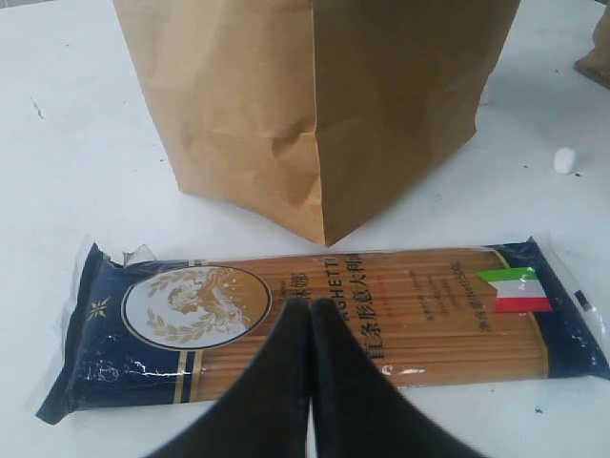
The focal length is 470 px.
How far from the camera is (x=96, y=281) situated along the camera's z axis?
25.6 centimetres

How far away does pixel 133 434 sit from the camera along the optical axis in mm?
224

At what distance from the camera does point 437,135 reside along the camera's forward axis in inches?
13.30

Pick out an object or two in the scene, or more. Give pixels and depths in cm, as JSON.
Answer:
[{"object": "spaghetti pack", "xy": [381, 315], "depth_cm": 25.4}]

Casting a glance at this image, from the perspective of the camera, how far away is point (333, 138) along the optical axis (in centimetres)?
24.4

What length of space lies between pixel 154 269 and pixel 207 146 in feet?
0.264

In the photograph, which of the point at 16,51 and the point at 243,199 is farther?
the point at 16,51

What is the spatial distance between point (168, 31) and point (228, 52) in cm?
4.1

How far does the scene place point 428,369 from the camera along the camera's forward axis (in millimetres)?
243

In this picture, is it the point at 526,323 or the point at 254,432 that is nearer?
the point at 254,432

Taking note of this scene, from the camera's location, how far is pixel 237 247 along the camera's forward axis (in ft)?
1.035

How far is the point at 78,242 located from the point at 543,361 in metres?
0.289

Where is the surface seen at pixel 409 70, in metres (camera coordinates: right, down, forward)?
(0.059, -0.077, 0.264)

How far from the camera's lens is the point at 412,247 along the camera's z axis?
0.321m

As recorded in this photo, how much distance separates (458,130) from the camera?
36.5cm

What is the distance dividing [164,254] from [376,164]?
0.487 ft

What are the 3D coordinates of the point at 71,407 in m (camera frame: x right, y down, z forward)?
(-0.108, 0.093, 0.221)

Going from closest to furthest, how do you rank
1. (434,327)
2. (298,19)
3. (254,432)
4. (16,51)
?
1. (254,432)
2. (298,19)
3. (434,327)
4. (16,51)
